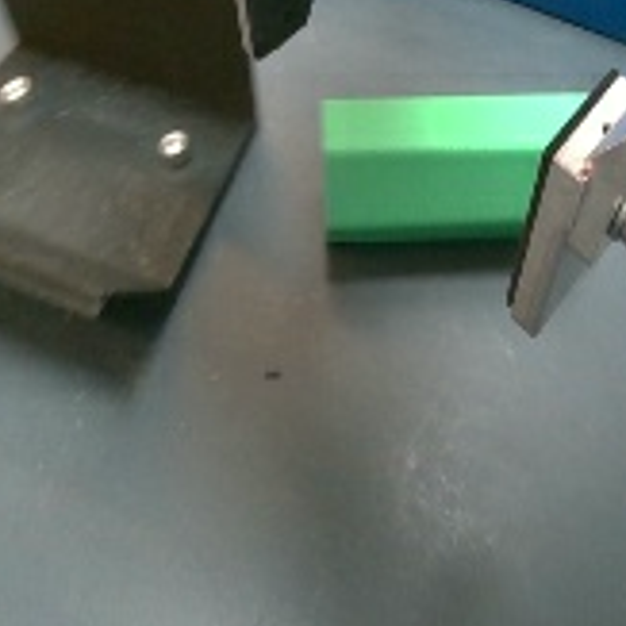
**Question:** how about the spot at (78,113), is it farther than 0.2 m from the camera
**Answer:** Yes.

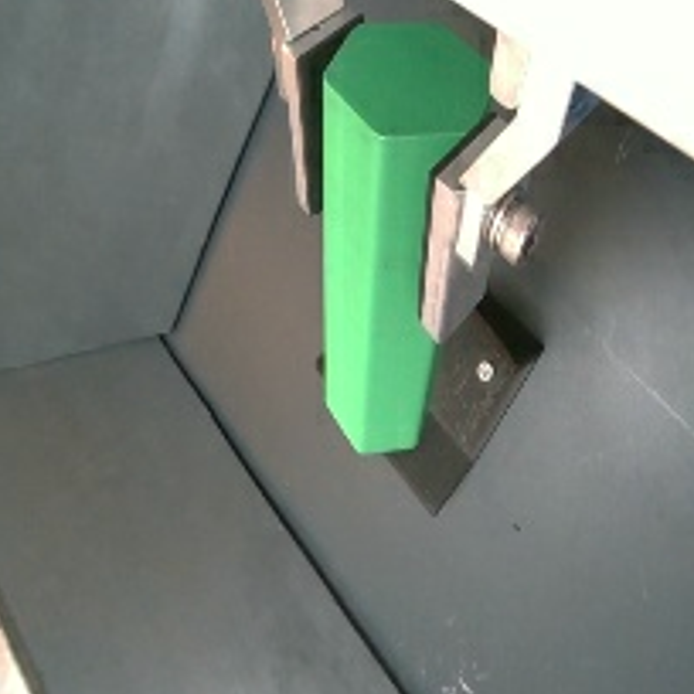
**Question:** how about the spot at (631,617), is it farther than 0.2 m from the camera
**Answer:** Yes.

